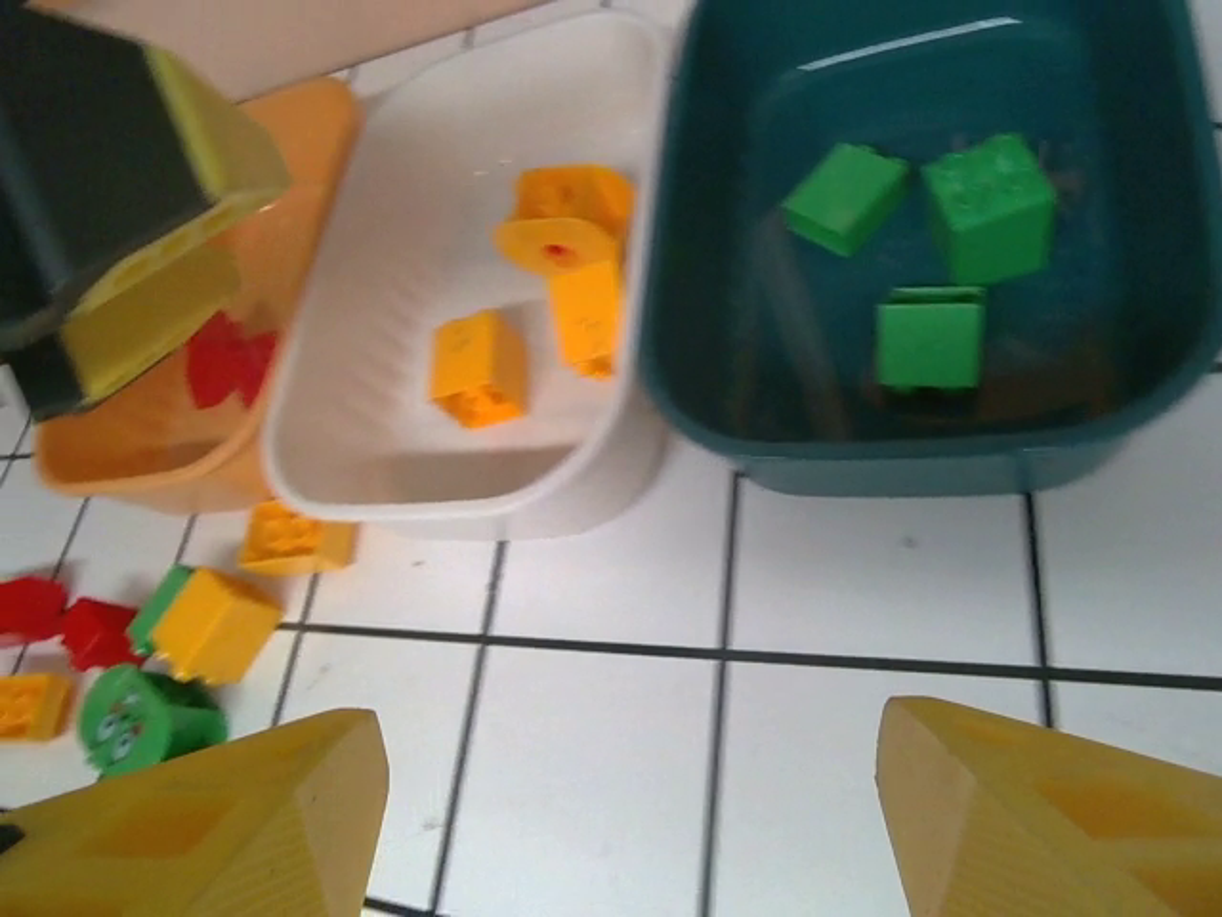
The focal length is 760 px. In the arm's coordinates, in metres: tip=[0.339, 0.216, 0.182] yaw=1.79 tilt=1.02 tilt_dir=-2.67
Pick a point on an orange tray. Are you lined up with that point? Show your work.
Orange tray: pixel (115, 461)
Going straight down, the gripper lands at: (840, 822)
Error right in the picture ≈ -0.343 m
Error up in the picture ≈ 0.185 m
Picture right, in the arm's axes = (cos(yaw), sin(yaw)) = (cos(1.79), sin(1.79)) = (-0.217, 0.976)
Picture up, in the arm's axes = (-sin(yaw), cos(yaw)) = (-0.976, -0.217)
Move = error right × picture right + error up × picture up = -0.343 × (-0.217, 0.976) + 0.185 × (-0.976, -0.217) = (-0.106, -0.375) m
New position = tip + move = (0.339, 0.216) + (-0.106, -0.375) = (0.233, -0.159) m
Length of the move = √((-0.106)² + (-0.375)²) = 0.390 m
Lined up (within 0.02 m)? 0.390 ≥ 0.02, so no
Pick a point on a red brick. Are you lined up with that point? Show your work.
Red brick: pixel (226, 362)
Going straight down, the gripper lands at: (840, 822)
Error right in the picture ≈ -0.292 m
Error up in the picture ≈ 0.241 m
Picture right, in the arm's axes = (cos(yaw), sin(yaw)) = (cos(1.79), sin(1.79)) = (-0.217, 0.976)
Picture up, in the arm's axes = (-sin(yaw), cos(yaw)) = (-0.976, -0.217)
Move = error right × picture right + error up × picture up = -0.292 × (-0.217, 0.976) + 0.241 × (-0.976, -0.217) = (-0.172, -0.337) m
New position = tip + move = (0.339, 0.216) + (-0.172, -0.337) = (0.167, -0.121) m
Length of the move = √((-0.172)² + (-0.337)²) = 0.378 m
Lined up (within 0.02 m)? 0.378 ≥ 0.02, so no
